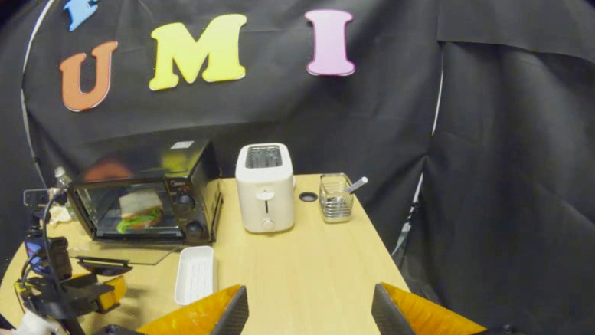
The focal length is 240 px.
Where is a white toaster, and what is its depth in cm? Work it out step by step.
Pixel: (263, 168)
Edge pixels: (238, 191), (294, 183)
Apparent size = √((294 − 238)² + (191 − 183)²) = 57 px
Actual size ≈ 11.1 cm
Distance from the camera = focal length × actual size ÷ apparent size = 240 × 11.1 ÷ 57 = 46.7 cm
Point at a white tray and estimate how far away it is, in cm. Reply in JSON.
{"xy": [195, 287], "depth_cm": 36.9}
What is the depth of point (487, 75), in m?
0.49
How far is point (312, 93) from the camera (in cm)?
74.6
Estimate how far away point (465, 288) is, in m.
0.67
